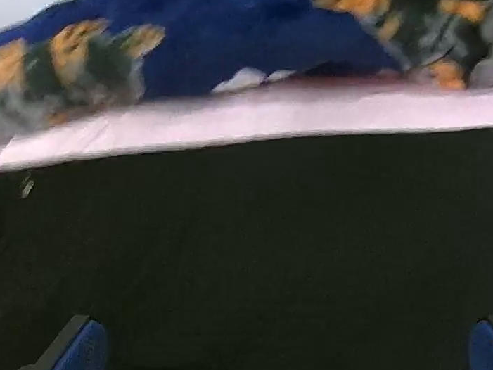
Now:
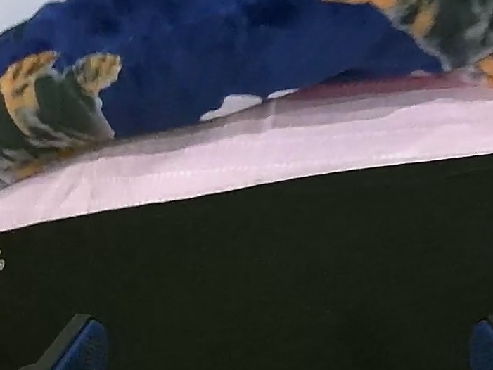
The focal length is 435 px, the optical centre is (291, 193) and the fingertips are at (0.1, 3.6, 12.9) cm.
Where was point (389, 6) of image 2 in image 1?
[364, 15]
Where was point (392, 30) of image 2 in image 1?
[365, 34]
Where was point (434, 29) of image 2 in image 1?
[396, 36]
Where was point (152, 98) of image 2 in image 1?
[180, 67]
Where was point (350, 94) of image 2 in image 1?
[331, 82]
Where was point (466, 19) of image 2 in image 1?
[420, 29]
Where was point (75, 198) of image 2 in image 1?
[99, 144]
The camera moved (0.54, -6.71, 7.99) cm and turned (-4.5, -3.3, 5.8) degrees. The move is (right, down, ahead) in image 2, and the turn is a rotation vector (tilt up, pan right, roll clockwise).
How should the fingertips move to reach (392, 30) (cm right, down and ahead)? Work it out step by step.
In image 1: (365, 34)
Lens distortion: too large to triangulate
Depth by eye: about 24.0 cm
Right of the camera: about 6.0 cm
Down from the camera: about -9.7 cm
From the fingertips = (right, down, depth) - fingertips = (6.0, -9.7, 24.0) - (0.1, 3.6, 12.9) = (5.9, -13.3, 11.1) cm
Between the fingers? no
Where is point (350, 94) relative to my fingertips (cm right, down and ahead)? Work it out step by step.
In image 1: (331, 82)
Lens distortion: small
Corrected for the turn = (331, 82) rotated by (4.5, 3.3, -5.8) degrees = (344, 39)
Shift in y = 39 - 94 = -55 px
Pixels from centre = 39 - 193 = -154 px
Depth = (focal length * move down - pixels from centre * move ahead) / shift = (435 * (-6.71) - (-154) * 7.99) / (-55) = (-2918.85 - (-1230.46)) / (-55) = -1688.39 / (-55) = 30.7 cm
Right of the camera: about 4.3 cm
Down from the camera: about -7.2 cm
From the fingertips = (right, down, depth) - fingertips = (4.3, -7.2, 30.7) - (0.1, 3.6, 12.9) = (4.2, -10.8, 17.8) cm
Between the fingers? no
